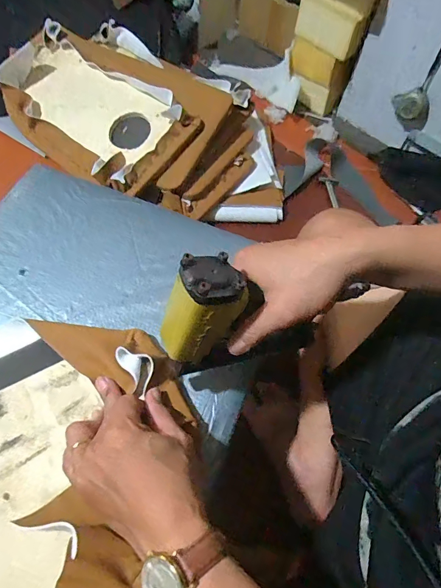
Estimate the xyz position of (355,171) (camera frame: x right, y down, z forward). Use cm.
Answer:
(34.4, -31.0, 96.4)

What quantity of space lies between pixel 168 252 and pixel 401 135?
2.572 feet

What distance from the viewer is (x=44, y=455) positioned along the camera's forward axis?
356 millimetres

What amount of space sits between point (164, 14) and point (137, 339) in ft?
3.458

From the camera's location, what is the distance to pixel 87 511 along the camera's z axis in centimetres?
31.7

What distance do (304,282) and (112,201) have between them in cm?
33.6

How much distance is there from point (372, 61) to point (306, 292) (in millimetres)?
867

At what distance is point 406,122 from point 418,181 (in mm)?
166

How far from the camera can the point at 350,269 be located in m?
0.301

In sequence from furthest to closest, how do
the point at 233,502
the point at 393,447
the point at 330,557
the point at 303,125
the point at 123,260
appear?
the point at 303,125, the point at 233,502, the point at 330,557, the point at 123,260, the point at 393,447

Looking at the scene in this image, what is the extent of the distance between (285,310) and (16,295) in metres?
0.328

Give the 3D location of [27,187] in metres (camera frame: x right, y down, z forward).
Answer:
(-0.263, -0.144, 0.520)

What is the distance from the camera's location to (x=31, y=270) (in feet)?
1.530

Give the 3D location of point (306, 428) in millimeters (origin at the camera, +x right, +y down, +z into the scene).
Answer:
(129, 201, 555)

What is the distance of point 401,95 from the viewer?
0.883 metres

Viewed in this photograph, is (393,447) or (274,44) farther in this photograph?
(274,44)

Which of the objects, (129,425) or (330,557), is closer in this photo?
(129,425)

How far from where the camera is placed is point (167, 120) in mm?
764

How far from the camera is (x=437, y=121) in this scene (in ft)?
3.003

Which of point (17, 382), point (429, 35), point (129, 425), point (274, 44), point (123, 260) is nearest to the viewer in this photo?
point (129, 425)

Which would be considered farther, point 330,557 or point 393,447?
point 330,557

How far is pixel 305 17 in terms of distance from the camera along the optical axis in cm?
89.0

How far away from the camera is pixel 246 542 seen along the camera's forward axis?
56.0cm
